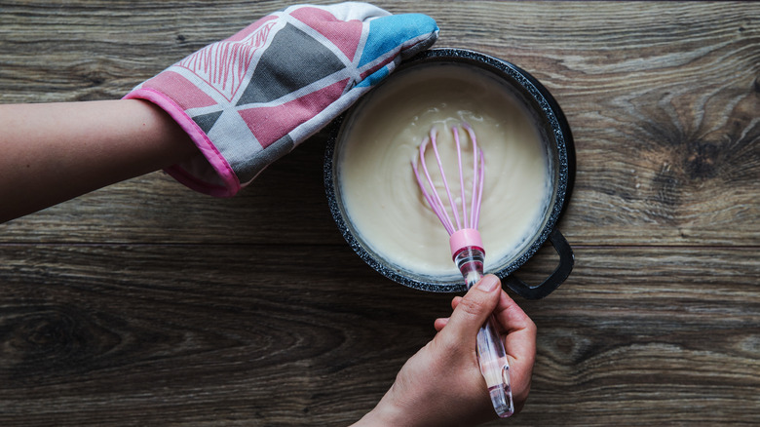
Need depth of the clear plastic handle near [489, 340] from the camera.
[A] 564 millimeters
[B] 337 millimeters
[C] 943 millimeters
[A] 564 millimeters
narrower than 300 millimeters, the white sauce near [396, 181]?
[A] No
[B] Yes
[B] Yes
What's the depth to the white sauce near [396, 181]?
[A] 1227 millimeters
[B] 652 millimeters
[B] 652 millimeters
How much distance separates the camera from the whisk near [468, 251]?
[A] 585 millimeters
[B] 358 millimeters
[A] 585 millimeters
